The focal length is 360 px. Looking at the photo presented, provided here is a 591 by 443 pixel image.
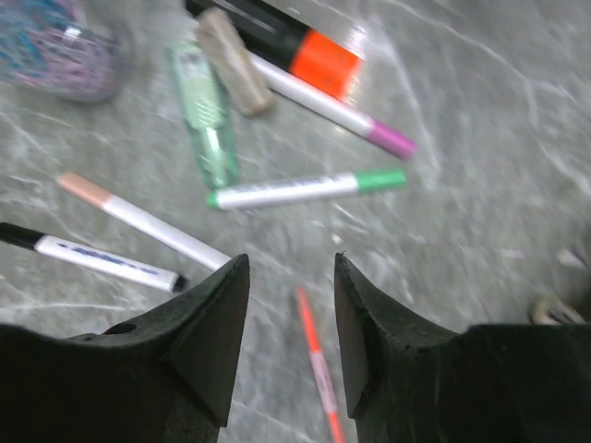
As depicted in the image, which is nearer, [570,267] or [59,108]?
[59,108]

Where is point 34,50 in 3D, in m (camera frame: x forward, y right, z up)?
(0.179, -0.134, 0.085)

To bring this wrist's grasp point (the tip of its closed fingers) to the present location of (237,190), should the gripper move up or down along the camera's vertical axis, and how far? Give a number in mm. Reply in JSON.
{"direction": "up", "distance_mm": 37}

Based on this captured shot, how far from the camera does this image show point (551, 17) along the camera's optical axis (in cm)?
22.1

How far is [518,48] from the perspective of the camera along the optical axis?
223mm

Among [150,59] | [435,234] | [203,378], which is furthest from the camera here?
[435,234]

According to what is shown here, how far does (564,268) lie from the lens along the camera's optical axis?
25.0 centimetres

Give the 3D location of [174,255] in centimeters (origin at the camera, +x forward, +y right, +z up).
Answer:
(24.0, -8.5, -2.3)

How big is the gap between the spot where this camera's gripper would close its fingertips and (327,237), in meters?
0.094

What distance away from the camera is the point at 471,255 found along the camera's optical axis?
0.808 feet

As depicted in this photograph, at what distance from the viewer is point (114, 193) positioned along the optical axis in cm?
23.1

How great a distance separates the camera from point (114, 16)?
0.697ft

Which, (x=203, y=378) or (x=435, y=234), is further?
(x=435, y=234)

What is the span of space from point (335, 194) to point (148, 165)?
120mm

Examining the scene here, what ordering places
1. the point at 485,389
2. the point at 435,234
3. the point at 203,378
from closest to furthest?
1. the point at 485,389
2. the point at 203,378
3. the point at 435,234

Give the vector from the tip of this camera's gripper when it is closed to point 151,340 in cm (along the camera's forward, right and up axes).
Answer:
(-8.4, -2.2, -0.3)

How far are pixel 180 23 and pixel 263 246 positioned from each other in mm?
145

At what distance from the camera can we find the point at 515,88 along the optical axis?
227 millimetres

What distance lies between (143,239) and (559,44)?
0.955ft

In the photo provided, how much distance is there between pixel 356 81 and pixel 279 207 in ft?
0.302

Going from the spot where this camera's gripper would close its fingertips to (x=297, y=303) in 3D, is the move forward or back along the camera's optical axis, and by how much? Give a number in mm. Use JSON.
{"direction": "forward", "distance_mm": 99}

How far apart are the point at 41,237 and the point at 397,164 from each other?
23.2 cm

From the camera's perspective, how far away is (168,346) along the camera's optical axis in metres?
0.065

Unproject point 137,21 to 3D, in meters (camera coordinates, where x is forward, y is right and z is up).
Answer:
(0.213, -0.098, 0.118)

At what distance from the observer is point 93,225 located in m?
0.234

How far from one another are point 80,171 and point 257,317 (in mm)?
148

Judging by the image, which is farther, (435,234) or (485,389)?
(435,234)
